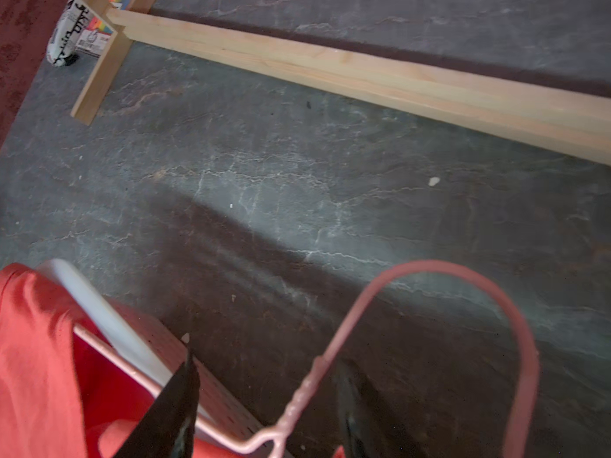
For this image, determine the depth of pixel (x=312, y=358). 231mm.
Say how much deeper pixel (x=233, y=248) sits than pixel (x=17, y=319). 97mm.
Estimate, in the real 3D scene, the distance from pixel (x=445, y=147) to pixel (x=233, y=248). 188mm.
